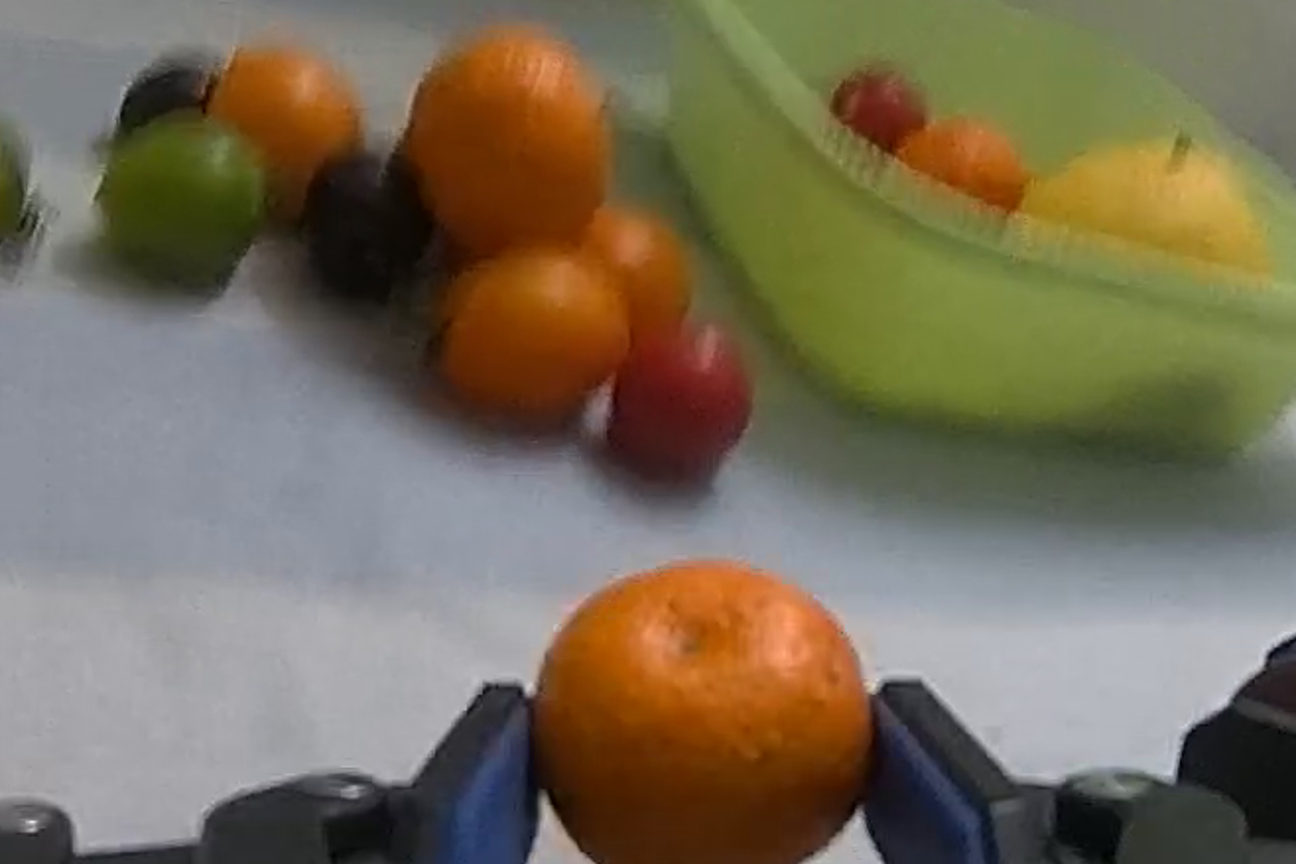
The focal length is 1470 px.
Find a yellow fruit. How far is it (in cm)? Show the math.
Location: (1163, 193)
Edges: (1061, 165), (1259, 220)
Size in pixels = √((1259 − 1061)² + (220 − 165)²) = 205 px
Actual size ≈ 4.9 cm
Depth = focal length × actual size / size in pixels = 1470 × 4.9 / 205 = 35.1 cm
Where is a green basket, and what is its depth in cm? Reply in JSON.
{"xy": [934, 309], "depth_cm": 28.6}
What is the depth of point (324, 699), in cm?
18.9
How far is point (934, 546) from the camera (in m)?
0.28
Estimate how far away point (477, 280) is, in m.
0.25
